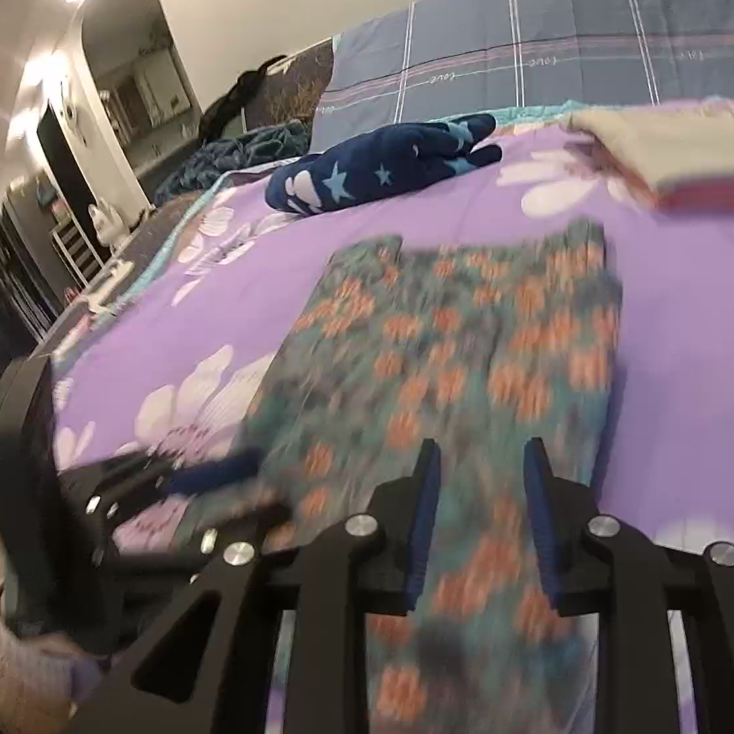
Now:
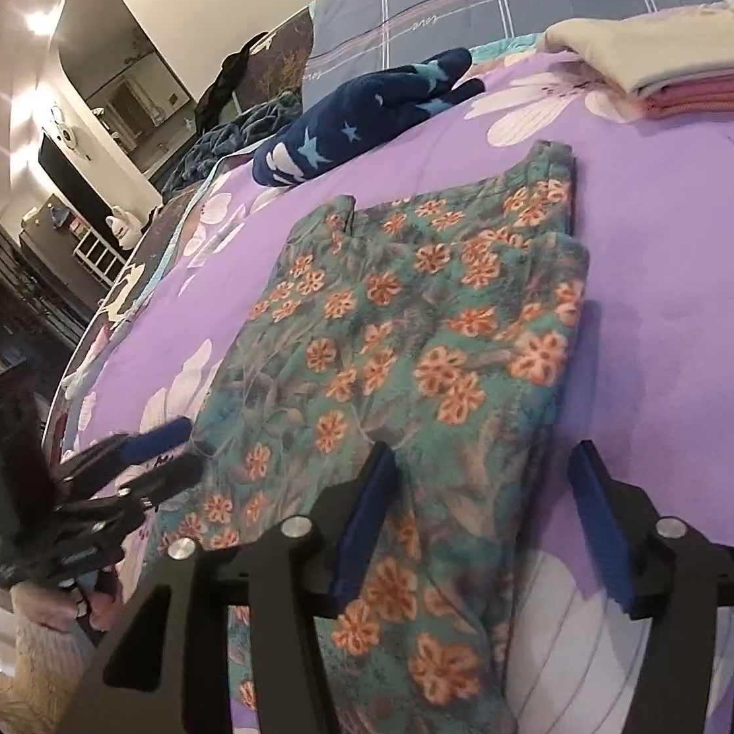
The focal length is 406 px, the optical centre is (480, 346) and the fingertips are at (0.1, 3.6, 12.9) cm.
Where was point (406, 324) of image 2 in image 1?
[469, 345]
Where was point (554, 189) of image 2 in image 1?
[592, 255]
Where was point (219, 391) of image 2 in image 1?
[273, 396]
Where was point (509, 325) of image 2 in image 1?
[564, 348]
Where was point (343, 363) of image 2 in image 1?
[409, 375]
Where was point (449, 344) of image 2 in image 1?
[517, 363]
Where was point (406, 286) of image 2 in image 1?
[466, 316]
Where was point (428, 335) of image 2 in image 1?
[491, 354]
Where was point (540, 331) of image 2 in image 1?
[590, 353]
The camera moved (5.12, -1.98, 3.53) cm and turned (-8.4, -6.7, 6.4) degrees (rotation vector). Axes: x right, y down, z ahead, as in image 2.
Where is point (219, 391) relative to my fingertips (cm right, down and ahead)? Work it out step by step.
Match in image 1: (273, 396)
Lens distortion: too large to triangulate
Depth ~ 20.1 cm
Right of the camera ~ -15.3 cm
Down from the camera ~ 2.6 cm
From the fingertips = (right, down, depth) - fingertips = (-15.3, 2.6, 20.1) - (0.1, 3.6, 12.9) = (-15.4, -1.0, 7.2) cm
If I closed now, would that point be between the fingertips? no
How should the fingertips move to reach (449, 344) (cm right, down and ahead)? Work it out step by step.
Match in image 1: (517, 363)
Lens distortion: small
With the camera's turn undone = (517, 363) rotated by (8.4, 6.7, -6.4) degrees = (564, 296)
Parallax in x = 564 - 449 = 115 px
Pixels from centre = 564 - 480 = 84 px
Depth = (focal length * move right - pixels from centre * move ahead) / parallax = (406 * 5.12 - 84 * 3.53) / 115 = (2078.72 - 296.52) / 115 = 1782.2 / 115 = 15.5 cm
Right of the camera = (x - centre x) * depth / focal length = (449 - 480) * 15.5 / 406 = -1.2 cm
Down from the camera = (y - centre y) * depth / focal length = (344 - 346) * 15.5 / 406 = -0.1 cm
From the fingertips = (right, down, depth) - fingertips = (-1.2, -0.1, 15.5) - (0.1, 3.6, 12.9) = (-1.3, -3.7, 2.6) cm
If I closed now, would that point be between the fingertips? no
